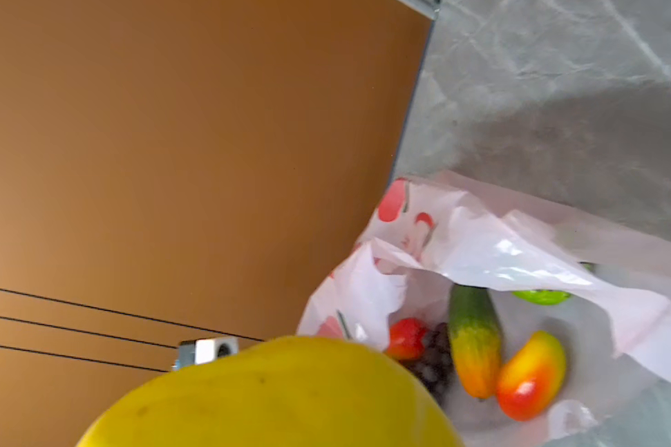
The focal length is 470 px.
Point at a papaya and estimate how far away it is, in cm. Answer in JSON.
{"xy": [472, 318], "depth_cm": 50.5}
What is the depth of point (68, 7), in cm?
63.0
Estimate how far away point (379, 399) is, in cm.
7.6
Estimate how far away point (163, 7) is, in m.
0.677
